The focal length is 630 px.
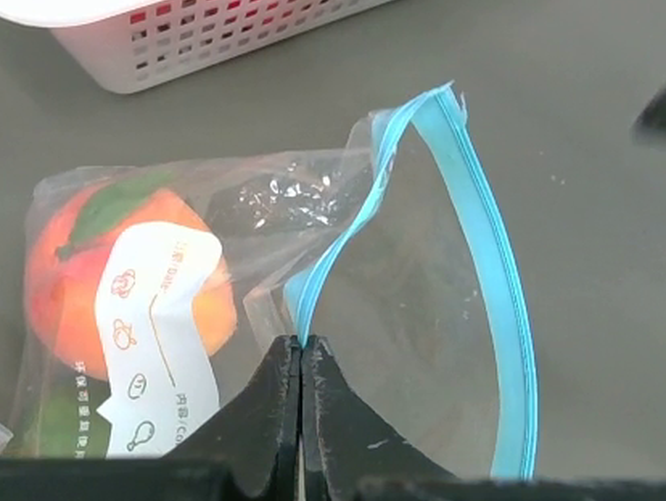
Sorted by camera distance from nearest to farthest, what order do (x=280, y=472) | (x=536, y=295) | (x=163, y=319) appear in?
(x=280, y=472) < (x=163, y=319) < (x=536, y=295)

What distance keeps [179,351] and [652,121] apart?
0.124 meters

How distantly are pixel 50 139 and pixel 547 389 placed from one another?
0.860ft

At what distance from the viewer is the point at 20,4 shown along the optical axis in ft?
0.658

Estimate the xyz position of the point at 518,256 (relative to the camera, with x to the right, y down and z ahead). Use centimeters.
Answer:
(9.0, 0.3, 31.2)

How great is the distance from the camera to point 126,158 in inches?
11.79

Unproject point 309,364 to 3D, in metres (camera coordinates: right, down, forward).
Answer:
(-0.005, 0.023, 0.125)

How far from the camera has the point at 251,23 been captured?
0.956ft

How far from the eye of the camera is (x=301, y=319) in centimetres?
13.9

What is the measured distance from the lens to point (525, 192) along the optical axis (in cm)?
32.6

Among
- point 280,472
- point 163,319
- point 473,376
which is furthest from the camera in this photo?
point 473,376

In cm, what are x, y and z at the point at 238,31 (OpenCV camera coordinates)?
(-4.4, -10.1, 29.3)

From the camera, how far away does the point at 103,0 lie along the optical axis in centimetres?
20.5

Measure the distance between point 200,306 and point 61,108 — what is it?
185 millimetres

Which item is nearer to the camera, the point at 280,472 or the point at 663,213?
the point at 280,472

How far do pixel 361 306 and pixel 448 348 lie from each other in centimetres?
4.4

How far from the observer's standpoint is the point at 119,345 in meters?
0.171

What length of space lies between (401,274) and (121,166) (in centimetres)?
14.2

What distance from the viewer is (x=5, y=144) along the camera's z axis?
0.293 m

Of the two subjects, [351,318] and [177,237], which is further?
[351,318]

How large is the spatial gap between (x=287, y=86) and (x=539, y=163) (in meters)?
0.137

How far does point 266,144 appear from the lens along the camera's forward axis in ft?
1.029

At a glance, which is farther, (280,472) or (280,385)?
(280,385)
